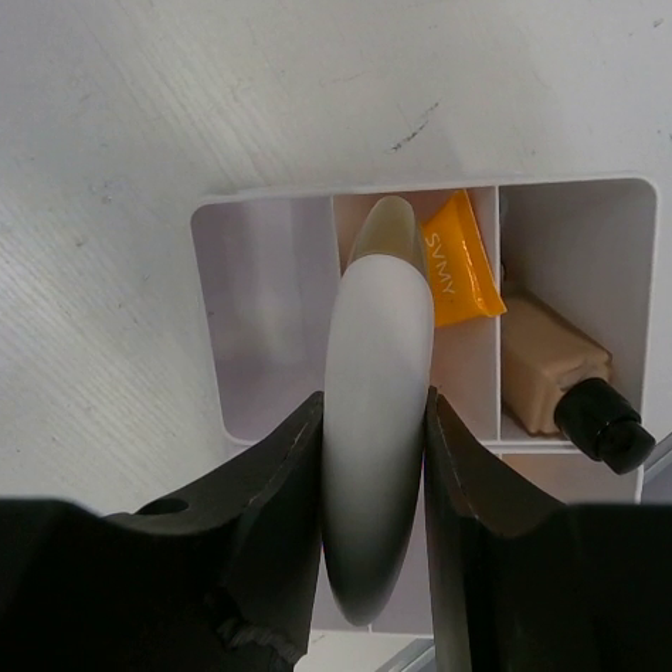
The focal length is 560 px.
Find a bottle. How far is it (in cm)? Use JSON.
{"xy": [552, 366], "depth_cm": 19.7}
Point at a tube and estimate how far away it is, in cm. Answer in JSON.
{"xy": [373, 417], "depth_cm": 11.4}
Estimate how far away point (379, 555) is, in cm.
11.7
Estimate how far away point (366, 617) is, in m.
0.125
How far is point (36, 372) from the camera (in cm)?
25.4
